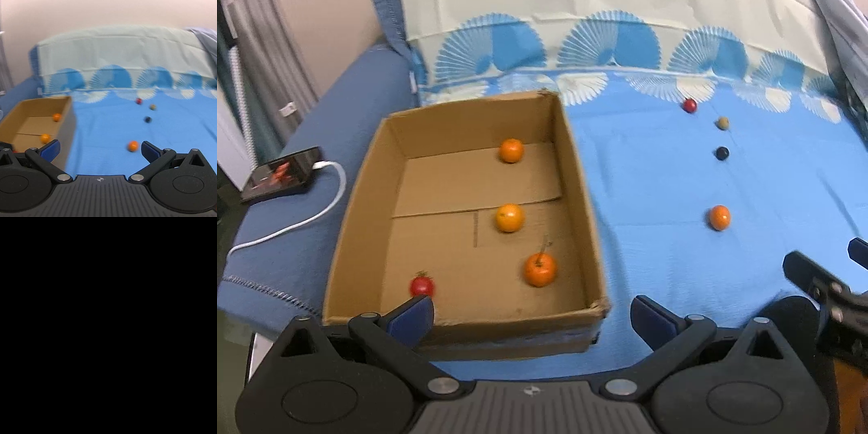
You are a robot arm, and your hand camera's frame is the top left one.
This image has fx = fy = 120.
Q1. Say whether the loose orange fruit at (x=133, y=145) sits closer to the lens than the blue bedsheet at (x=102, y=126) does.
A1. yep

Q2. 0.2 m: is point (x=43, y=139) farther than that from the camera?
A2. yep

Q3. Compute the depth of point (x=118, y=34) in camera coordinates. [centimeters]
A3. Close to 67.3 cm.

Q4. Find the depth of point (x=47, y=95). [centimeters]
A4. Close to 79.5 cm.

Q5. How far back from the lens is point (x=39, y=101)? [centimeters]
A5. I'd say 51.7 cm.

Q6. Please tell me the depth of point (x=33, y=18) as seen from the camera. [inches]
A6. That's 26.8 in.

